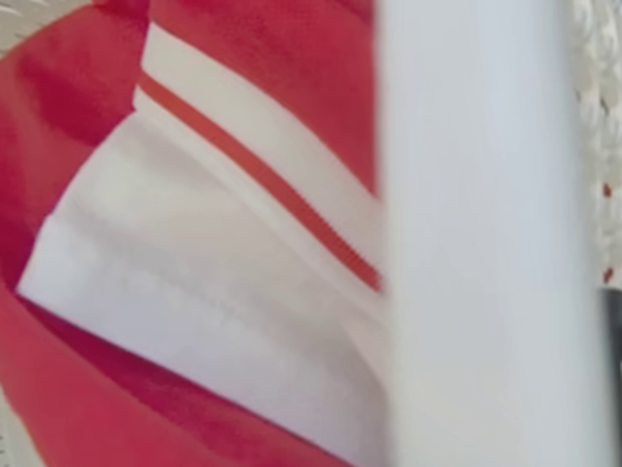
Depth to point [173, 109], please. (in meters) 0.173
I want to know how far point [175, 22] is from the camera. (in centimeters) 17.7
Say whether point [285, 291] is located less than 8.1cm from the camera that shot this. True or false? False.
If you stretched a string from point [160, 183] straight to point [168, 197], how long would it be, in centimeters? 0.4
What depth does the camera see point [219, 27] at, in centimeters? 17.6
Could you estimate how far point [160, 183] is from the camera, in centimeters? 17.7
